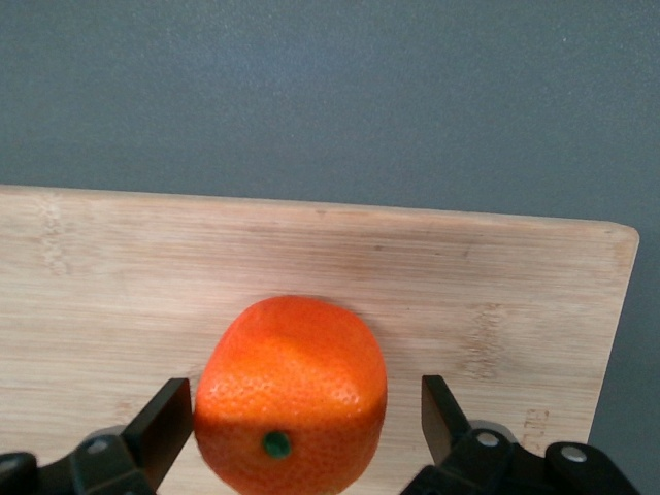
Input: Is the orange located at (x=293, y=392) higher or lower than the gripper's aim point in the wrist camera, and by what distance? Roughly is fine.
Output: up 1 inch
